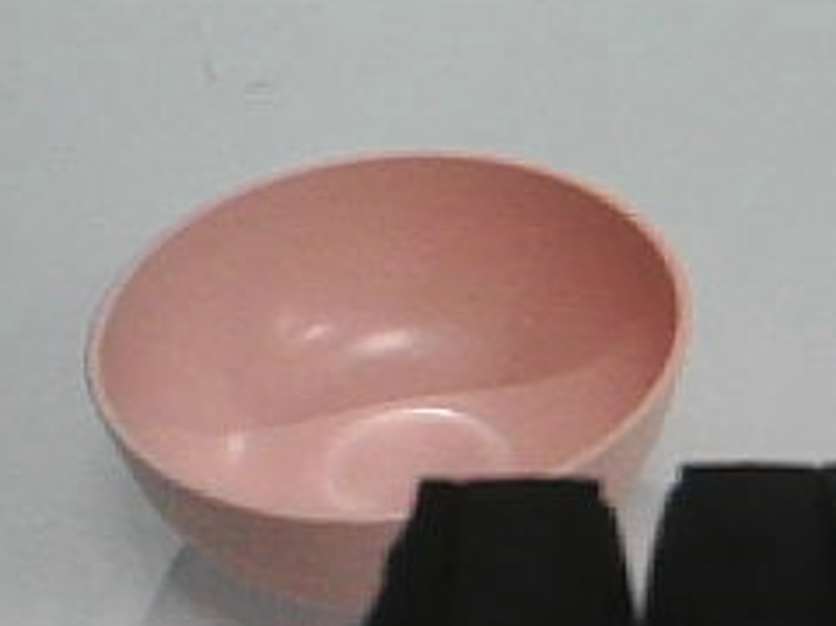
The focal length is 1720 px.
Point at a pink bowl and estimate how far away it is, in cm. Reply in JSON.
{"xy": [386, 347], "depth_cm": 44.3}
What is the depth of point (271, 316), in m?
0.432
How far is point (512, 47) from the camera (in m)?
0.615
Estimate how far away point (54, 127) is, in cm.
56.9
